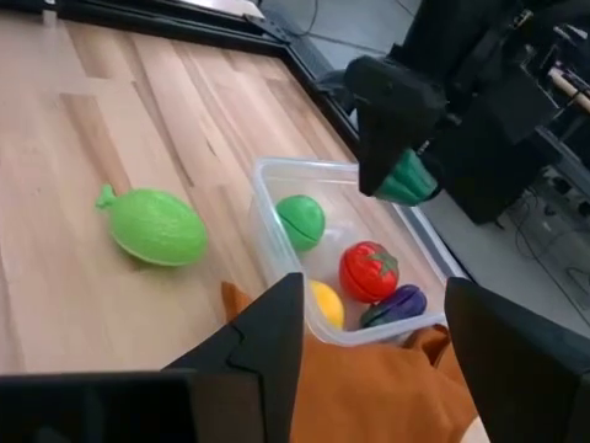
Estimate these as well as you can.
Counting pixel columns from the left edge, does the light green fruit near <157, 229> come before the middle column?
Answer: Yes.
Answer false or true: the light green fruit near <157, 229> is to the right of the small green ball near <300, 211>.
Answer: False.
